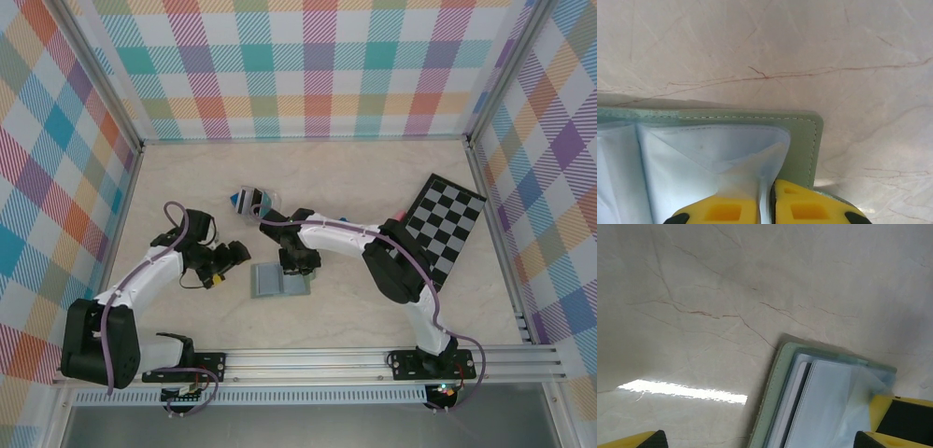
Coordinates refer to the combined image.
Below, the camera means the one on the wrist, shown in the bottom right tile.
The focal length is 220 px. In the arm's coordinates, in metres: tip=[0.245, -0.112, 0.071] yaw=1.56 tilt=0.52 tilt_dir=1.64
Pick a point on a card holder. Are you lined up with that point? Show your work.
Card holder: pixel (808, 409)
Going straight down, the gripper lands at: (713, 383)
Error right in the picture ≈ 0.061 m
Error up in the picture ≈ -0.030 m
Picture right, in the arm's axes = (cos(yaw), sin(yaw)) = (cos(1.56), sin(1.56)) = (0.011, 1.000)
Picture up, in the arm's axes = (-sin(yaw), cos(yaw)) = (-1.000, 0.011)
Move = error right × picture right + error up × picture up = 0.061 × (0.011, 1.000) + (-0.030) × (-1.000, 0.011) = (0.031, 0.061) m
Target = tip + move = (0.245, -0.112) + (0.031, 0.061) = (0.276, -0.051) m
Distance to move = √(0.031² + 0.061²) = 0.068 m
Lined up (within 0.02 m)? 0.068 ≥ 0.02, so no
